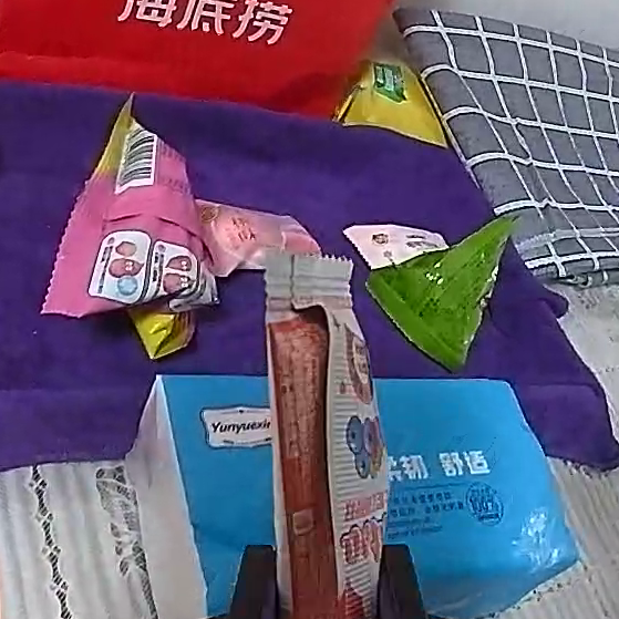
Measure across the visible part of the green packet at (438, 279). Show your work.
Real size ≈ 5.3 cm
Opposite edges: (394, 264), (487, 297)
Apparent size = √((487 - 394)² + (297 - 264)²) = 99 px
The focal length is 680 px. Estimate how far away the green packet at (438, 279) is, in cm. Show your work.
Distance = focal length · real size / apparent size = 680 · 5.3 / 99 = 36.4 cm
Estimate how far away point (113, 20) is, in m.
0.309
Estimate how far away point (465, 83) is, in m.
0.460
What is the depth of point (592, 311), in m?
0.479
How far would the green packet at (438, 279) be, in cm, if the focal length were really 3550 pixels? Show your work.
Distance = focal length · real size / apparent size = 3550 · 5.3 / 99 = 190.1 cm
